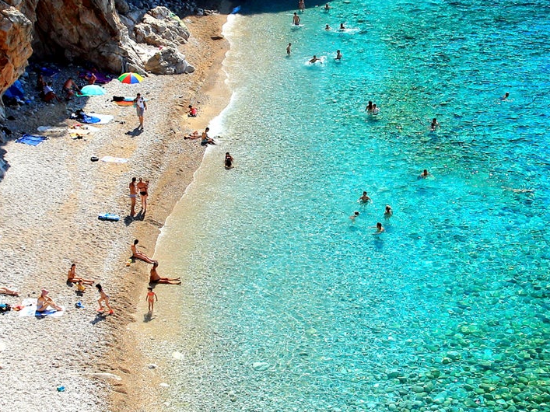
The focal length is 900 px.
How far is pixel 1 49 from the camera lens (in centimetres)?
3732

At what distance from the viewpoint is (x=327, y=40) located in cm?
5554

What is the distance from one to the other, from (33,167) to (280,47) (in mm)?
21084

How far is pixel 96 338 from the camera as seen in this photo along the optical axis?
28984 mm

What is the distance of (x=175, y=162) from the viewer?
131 feet

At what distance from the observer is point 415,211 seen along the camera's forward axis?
37.1m

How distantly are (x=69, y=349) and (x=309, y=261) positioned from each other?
9437mm

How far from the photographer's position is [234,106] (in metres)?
46.2

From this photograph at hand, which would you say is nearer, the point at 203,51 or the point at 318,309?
the point at 318,309

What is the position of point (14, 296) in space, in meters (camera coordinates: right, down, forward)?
(-8.18, 2.91, 30.13)

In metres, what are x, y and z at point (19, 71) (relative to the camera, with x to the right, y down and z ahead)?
(-10.48, -5.61, 39.70)

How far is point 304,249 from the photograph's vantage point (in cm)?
3446

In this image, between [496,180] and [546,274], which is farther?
[496,180]

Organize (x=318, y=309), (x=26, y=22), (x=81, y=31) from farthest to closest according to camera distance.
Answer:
(x=81, y=31) → (x=26, y=22) → (x=318, y=309)

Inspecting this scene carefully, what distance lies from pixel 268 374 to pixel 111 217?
34.5ft

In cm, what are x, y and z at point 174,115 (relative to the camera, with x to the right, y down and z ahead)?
(-461, -427, 4386)

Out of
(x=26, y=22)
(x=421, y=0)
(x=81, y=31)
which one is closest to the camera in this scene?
(x=26, y=22)

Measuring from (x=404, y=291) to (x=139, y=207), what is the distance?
11.1m

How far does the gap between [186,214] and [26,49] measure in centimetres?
979

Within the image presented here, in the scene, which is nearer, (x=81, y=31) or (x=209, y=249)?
(x=209, y=249)

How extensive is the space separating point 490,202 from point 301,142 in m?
9.74

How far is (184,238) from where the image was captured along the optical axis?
1377 inches

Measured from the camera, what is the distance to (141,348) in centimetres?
2902
